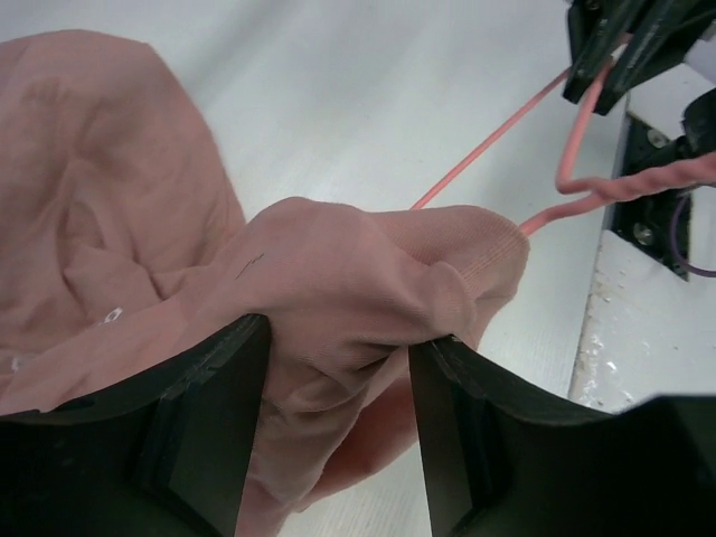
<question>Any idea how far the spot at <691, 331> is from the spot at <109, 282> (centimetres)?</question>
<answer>57.4cm.</answer>
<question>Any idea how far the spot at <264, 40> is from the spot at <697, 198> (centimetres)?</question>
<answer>57.2cm.</answer>
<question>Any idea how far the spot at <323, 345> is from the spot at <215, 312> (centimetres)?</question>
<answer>4.2cm.</answer>
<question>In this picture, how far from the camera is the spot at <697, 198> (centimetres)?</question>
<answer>56.7cm.</answer>
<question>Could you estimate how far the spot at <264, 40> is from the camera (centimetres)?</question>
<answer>42.3cm.</answer>
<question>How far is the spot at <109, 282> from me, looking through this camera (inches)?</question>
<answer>11.4in.</answer>
